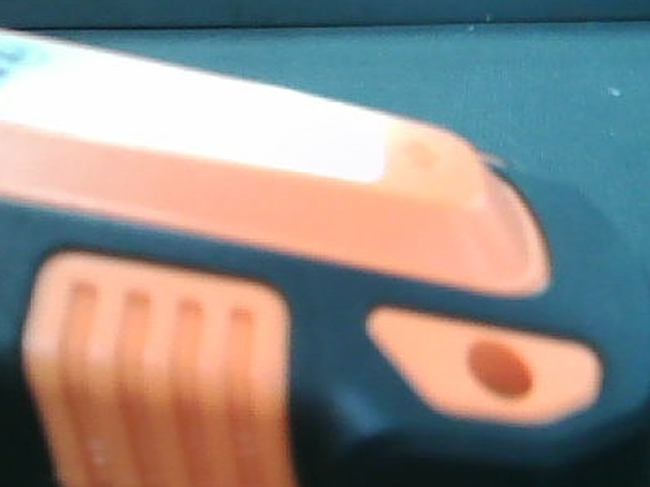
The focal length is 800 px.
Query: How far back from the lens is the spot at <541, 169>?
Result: 46.4 cm.
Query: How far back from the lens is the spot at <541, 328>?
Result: 6.9 cm.
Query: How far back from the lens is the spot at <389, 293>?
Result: 6.9 cm.
